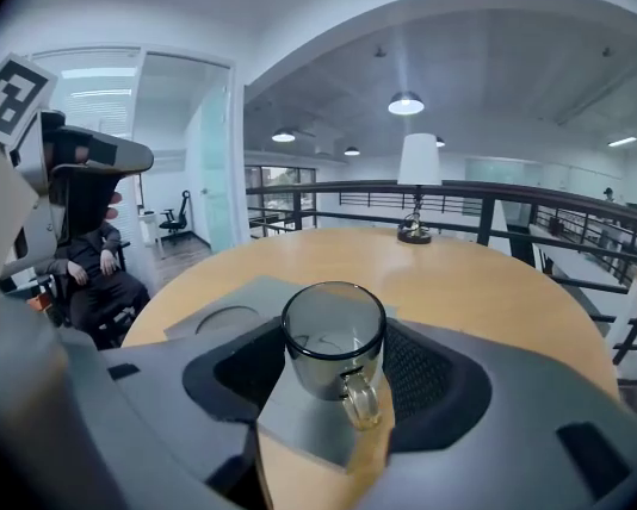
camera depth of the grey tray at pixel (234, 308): 23 cm.
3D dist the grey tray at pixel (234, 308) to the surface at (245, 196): 177 cm.
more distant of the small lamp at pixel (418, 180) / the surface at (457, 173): The surface at (457, 173).
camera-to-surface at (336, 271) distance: 43 cm.
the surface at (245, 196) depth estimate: 174 cm.
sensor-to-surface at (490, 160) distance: 346 cm.
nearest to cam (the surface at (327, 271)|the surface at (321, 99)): The surface at (327, 271).
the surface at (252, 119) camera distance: 361 cm.
